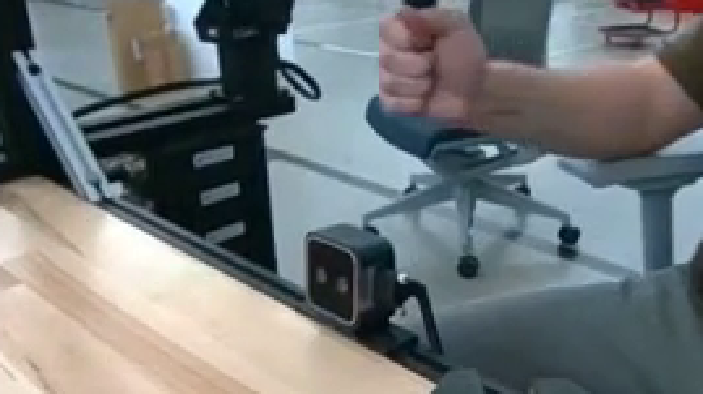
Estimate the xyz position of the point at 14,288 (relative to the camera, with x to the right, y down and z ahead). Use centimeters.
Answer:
(-21.8, 6.0, 56.7)

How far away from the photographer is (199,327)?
0.508 metres

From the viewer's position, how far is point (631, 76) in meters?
0.679

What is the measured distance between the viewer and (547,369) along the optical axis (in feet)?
2.140

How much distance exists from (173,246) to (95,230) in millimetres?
72

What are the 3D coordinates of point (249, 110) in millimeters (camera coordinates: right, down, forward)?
(-102, -87, 893)

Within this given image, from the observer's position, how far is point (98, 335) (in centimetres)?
50.5

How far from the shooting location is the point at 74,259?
0.607 m

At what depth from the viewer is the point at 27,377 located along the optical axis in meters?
0.465

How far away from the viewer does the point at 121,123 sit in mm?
837

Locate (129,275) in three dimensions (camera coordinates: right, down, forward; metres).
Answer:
(-0.147, 0.053, 0.580)

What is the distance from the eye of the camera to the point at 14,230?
25.91 inches

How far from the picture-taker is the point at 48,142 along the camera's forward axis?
0.778 meters

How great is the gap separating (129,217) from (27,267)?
0.102 meters
